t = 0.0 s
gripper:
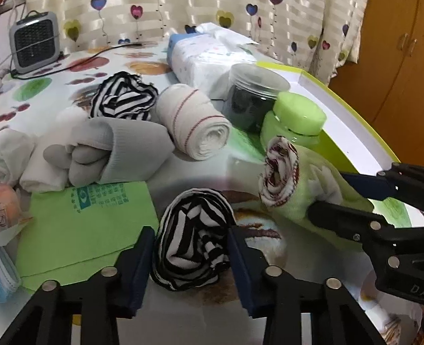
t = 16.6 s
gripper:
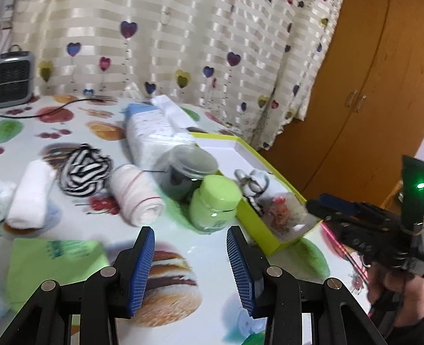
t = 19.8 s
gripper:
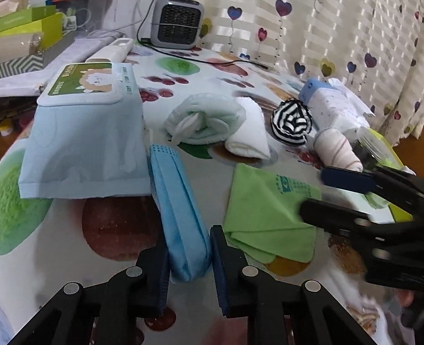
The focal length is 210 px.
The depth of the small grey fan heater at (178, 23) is 0.38m.
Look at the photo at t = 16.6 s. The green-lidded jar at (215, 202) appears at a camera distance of 0.23m.
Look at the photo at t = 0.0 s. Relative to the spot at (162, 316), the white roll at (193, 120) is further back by 0.06m.
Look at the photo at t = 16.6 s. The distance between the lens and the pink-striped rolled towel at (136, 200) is 0.21m.
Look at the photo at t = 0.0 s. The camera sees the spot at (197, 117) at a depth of 0.16m.
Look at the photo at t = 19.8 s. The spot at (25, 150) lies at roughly 0.09m from the camera.
